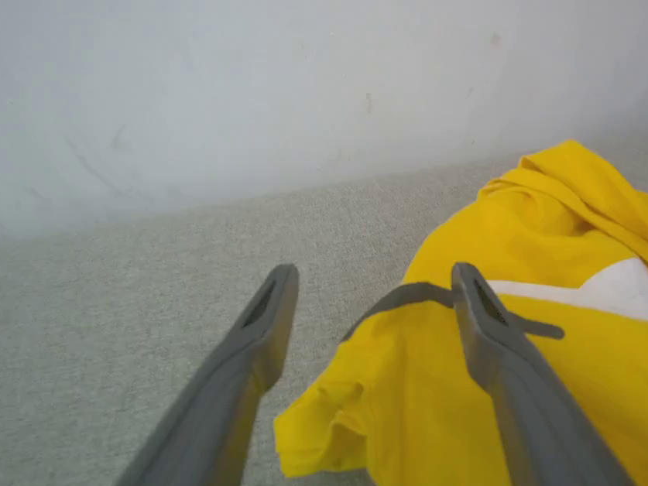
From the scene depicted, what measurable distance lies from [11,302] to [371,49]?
29.6 centimetres

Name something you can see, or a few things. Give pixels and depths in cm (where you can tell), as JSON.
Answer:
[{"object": "pale wall", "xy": [282, 67], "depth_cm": 32.5}, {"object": "garment", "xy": [593, 383]}]

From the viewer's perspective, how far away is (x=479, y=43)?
1.021 ft

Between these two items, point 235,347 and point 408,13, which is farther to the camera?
point 408,13

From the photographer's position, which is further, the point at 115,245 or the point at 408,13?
the point at 408,13

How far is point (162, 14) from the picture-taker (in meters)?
0.293

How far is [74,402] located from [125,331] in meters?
0.034

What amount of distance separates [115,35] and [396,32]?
218 mm

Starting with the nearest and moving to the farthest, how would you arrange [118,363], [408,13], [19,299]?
[118,363], [19,299], [408,13]

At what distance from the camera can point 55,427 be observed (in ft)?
0.548

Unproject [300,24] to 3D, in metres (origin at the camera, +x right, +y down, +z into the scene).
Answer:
(-0.020, -0.174, 0.300)

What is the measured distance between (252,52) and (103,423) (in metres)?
0.273

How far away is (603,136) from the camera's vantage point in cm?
38.8

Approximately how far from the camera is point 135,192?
41.1 centimetres

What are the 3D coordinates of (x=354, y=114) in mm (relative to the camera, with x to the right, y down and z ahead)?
(28, -123, 358)

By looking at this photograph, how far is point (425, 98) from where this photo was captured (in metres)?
0.348

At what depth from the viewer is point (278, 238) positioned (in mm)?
234

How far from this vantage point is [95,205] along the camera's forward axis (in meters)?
0.420
